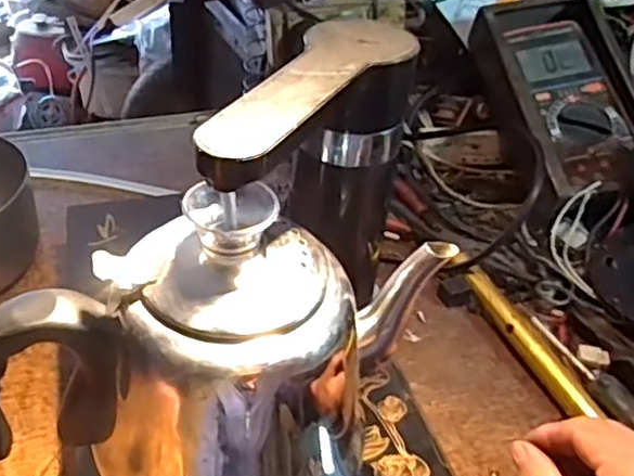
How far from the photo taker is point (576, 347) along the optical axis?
21.55 inches

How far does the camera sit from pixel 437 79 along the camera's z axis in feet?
2.518

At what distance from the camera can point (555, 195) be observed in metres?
0.603

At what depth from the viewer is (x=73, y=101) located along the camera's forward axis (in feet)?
7.067

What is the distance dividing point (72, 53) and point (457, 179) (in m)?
1.726

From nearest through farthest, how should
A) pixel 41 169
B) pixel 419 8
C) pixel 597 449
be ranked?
pixel 597 449 → pixel 41 169 → pixel 419 8

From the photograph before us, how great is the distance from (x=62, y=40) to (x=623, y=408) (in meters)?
2.020

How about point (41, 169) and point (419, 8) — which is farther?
point (419, 8)

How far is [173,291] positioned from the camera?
265mm

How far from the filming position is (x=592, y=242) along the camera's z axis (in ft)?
1.963

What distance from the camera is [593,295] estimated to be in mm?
549

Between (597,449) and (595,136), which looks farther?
(595,136)

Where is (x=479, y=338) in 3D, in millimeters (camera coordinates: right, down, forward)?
(116, 74, 536)

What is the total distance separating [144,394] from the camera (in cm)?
28.5

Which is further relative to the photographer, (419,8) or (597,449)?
(419,8)

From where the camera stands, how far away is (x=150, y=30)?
1884 mm

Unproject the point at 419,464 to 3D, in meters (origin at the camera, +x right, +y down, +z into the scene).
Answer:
(0.053, 0.123, 0.388)

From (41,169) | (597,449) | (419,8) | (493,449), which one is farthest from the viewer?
(419,8)

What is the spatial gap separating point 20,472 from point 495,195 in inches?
18.31

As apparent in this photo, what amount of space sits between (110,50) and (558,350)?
5.886ft

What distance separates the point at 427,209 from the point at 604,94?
18.9cm

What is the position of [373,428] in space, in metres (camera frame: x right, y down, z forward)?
(0.030, 0.109, 0.404)

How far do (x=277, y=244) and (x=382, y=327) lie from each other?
0.227 ft
